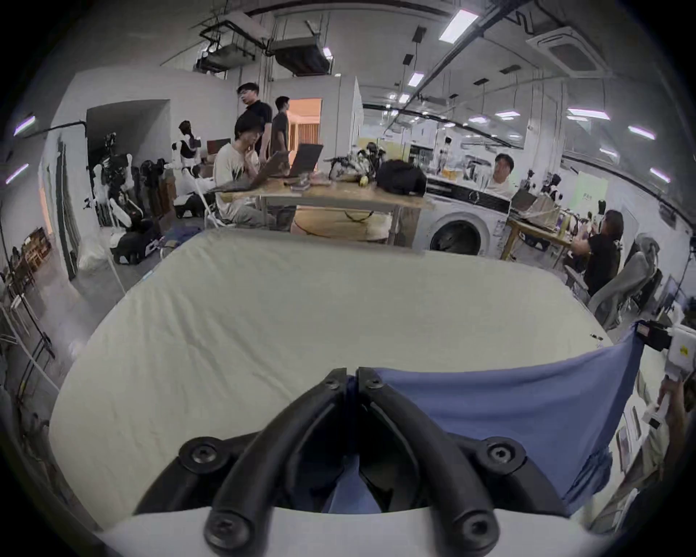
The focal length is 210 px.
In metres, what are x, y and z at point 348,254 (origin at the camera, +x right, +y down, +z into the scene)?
(0.001, -0.090, 0.743)

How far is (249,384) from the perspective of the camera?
0.307 metres

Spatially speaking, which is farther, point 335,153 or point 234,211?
point 335,153

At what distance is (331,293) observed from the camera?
54.3cm

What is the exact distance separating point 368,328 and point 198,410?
0.382m

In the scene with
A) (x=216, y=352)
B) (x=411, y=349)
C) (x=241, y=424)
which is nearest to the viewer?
(x=241, y=424)

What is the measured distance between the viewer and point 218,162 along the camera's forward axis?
1132mm

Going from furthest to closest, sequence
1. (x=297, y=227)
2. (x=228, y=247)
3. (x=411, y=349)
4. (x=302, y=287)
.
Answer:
(x=297, y=227) → (x=228, y=247) → (x=302, y=287) → (x=411, y=349)

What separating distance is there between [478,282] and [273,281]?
0.699m

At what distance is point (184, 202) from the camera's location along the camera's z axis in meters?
2.319

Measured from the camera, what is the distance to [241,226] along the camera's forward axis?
1.356 meters

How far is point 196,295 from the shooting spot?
1.521ft

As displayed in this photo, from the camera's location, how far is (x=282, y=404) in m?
0.290

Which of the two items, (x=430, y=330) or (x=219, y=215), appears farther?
(x=219, y=215)

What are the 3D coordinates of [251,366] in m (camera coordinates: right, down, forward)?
(-0.181, 0.164, 0.336)

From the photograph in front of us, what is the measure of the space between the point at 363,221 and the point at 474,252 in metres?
0.803

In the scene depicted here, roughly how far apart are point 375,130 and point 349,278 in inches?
286.83

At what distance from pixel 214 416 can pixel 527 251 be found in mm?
4317

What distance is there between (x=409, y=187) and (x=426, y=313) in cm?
68.7

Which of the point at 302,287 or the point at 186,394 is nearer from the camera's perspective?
the point at 186,394

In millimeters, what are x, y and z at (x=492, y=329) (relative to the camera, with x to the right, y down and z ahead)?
(397, 137, 468)

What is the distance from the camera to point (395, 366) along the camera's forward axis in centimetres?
37.4

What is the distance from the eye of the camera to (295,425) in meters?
0.062
